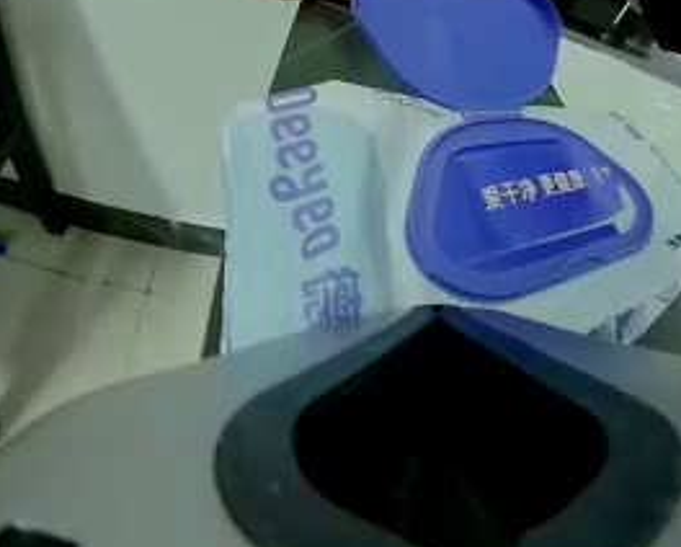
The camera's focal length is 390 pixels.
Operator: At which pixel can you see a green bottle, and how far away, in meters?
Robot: not found
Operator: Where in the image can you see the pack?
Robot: column 308, row 228
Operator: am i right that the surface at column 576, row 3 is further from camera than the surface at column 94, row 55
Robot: no
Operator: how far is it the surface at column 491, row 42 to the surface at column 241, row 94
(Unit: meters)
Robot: about 0.444 m
